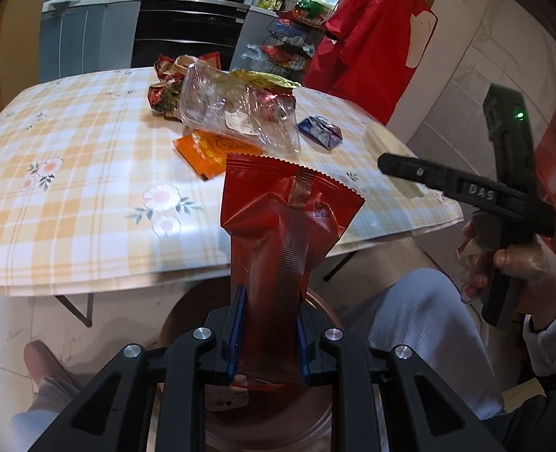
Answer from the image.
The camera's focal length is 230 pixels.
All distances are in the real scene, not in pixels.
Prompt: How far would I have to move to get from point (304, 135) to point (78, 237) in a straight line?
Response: roughly 15.4 inches

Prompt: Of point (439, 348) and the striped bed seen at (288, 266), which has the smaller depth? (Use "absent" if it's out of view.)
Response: absent

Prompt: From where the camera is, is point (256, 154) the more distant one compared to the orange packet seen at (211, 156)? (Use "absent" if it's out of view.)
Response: yes

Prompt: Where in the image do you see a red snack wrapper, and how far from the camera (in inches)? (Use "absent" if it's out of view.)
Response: (287, 220), 4.0 inches

